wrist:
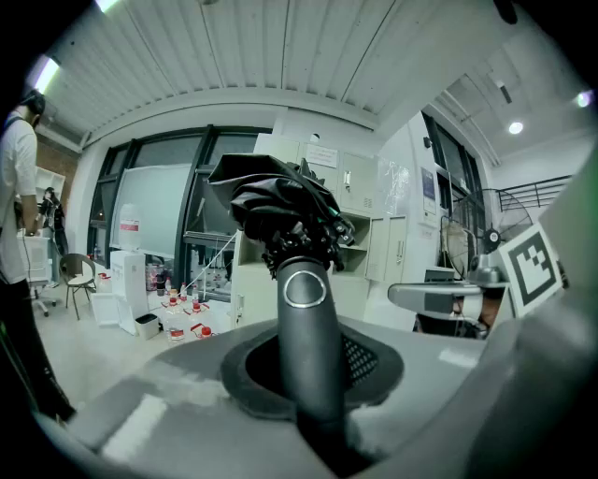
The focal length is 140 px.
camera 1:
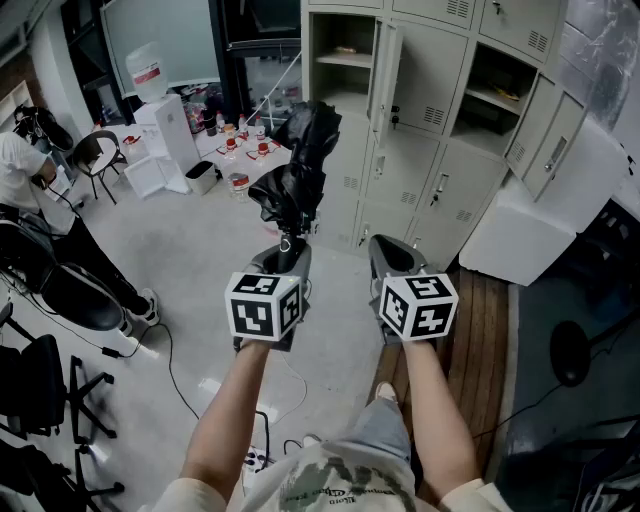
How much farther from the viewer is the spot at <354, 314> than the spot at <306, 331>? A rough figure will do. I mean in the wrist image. 79 cm
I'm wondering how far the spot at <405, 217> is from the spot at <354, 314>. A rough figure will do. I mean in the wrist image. 70 cm
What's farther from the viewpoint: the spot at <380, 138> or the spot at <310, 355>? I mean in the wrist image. the spot at <380, 138>
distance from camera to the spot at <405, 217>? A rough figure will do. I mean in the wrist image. 69 cm
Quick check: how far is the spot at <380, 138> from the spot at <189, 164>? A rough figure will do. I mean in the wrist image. 233 cm
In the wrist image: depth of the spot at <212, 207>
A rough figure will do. 151 cm
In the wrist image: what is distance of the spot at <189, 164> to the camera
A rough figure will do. 136 cm
